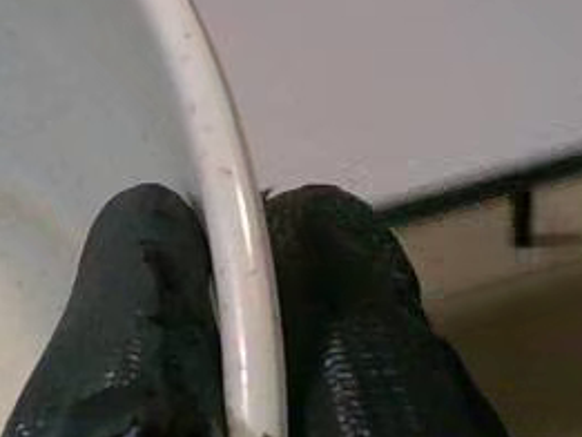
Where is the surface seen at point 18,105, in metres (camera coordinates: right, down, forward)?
(-0.037, -0.015, 0.117)

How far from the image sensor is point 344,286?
72 millimetres

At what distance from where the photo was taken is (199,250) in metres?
0.075

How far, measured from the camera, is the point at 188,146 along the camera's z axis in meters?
0.077

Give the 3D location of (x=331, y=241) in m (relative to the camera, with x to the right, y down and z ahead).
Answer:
(0.003, 0.002, 0.075)

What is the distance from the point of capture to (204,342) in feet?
0.218

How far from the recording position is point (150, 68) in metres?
0.079

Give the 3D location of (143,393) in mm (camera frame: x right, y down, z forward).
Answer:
(-10, 11, 59)

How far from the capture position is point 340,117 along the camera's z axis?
367mm

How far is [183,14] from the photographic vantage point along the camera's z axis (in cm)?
7.4

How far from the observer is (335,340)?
6.9cm

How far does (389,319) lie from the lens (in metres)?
0.069
